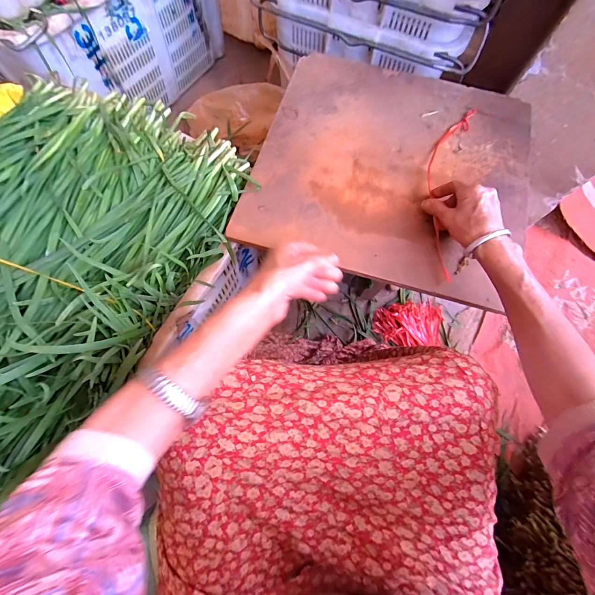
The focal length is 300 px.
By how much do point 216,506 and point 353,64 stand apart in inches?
30.02

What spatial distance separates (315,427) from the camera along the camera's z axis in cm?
30.8

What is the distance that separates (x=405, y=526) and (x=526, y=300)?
0.913ft

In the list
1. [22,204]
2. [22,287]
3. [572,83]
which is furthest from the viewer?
[572,83]

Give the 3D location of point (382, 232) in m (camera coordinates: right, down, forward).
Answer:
(0.130, -0.100, 0.463)

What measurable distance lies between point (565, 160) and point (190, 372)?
3.305 feet

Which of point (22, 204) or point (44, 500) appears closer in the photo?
point (44, 500)

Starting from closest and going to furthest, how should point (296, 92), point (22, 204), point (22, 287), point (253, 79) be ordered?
point (22, 287) → point (22, 204) → point (296, 92) → point (253, 79)

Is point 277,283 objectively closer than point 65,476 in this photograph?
No

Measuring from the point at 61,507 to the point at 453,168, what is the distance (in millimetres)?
632

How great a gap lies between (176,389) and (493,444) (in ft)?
1.061

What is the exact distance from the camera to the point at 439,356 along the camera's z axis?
359 millimetres

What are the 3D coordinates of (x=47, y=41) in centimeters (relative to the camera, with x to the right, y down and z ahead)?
(-54.8, -56.2, 66.6)

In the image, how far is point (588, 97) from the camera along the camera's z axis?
2.188 feet

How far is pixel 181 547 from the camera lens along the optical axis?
0.304m

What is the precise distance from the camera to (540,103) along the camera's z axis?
70.0 centimetres

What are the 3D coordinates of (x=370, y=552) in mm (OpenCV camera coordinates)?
(77, 267, 317)

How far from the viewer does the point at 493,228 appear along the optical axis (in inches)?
14.93

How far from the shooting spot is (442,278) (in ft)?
1.431

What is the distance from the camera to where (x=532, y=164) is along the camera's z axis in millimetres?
805

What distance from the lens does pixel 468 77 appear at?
109.7 cm

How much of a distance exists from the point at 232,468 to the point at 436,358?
0.254 meters

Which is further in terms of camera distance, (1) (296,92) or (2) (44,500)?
(1) (296,92)
